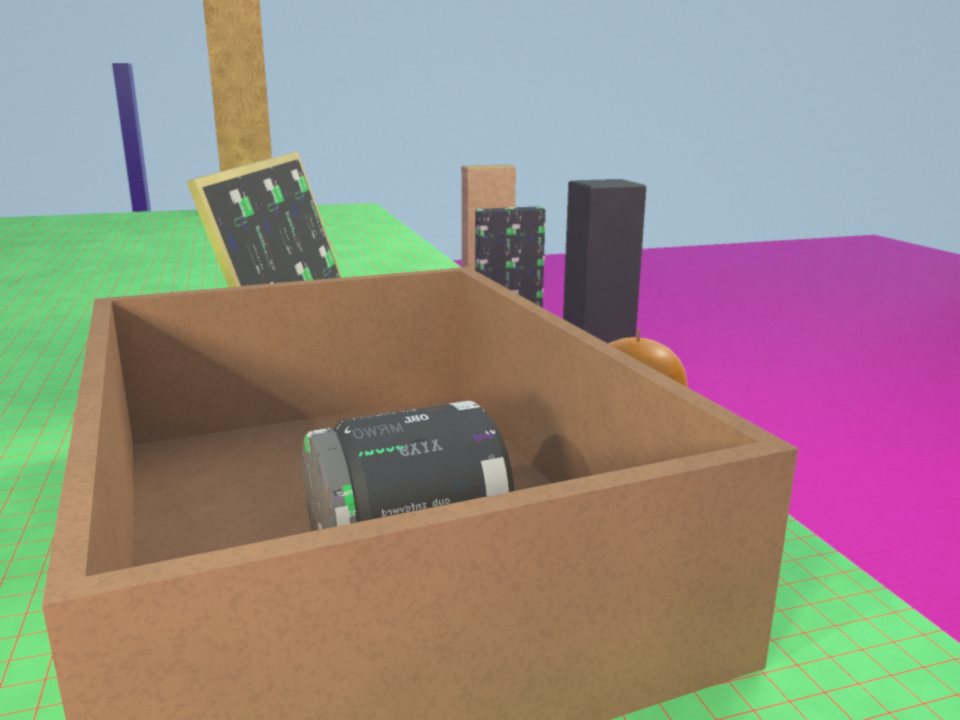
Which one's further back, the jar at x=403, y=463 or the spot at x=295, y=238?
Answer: The spot at x=295, y=238.
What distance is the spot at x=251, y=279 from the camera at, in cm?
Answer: 77.2 centimetres.
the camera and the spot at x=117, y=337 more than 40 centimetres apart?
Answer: Yes.
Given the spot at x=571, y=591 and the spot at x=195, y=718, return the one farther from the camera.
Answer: The spot at x=571, y=591.
